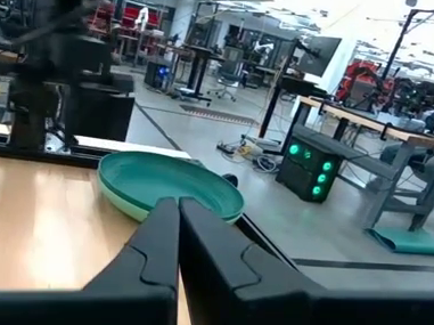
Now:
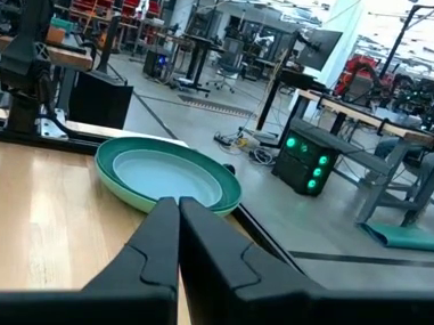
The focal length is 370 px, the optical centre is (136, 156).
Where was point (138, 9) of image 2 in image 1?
[137, 21]
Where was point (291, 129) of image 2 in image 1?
[293, 136]
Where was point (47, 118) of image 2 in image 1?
[49, 132]
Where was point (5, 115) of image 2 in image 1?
[7, 131]
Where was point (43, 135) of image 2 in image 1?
[46, 149]
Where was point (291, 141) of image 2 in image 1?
[294, 148]
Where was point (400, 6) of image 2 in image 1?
[398, 10]
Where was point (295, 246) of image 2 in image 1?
[302, 254]
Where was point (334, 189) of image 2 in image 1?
[339, 196]
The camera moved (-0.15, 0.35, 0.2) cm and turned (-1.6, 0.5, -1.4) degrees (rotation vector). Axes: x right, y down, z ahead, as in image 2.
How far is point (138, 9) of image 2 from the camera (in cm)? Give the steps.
Same point in image 1: (137, 21)
Lens distortion: small
Corrected for the turn = (137, 21) rotated by (1.6, -0.5, 1.4) degrees = (137, 9)
Disparity in x = 137 - 138 = -1 px, too small to triangulate
Depth: about 538.2 cm
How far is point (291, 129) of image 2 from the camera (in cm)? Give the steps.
Same point in image 1: (293, 136)
Lens distortion: small
Corrected for the turn = (293, 136) rotated by (1.6, -0.5, 1.4) degrees = (290, 130)
Disparity in x = 290 - 291 = -1 px, too small to triangulate
Depth: about 365.9 cm
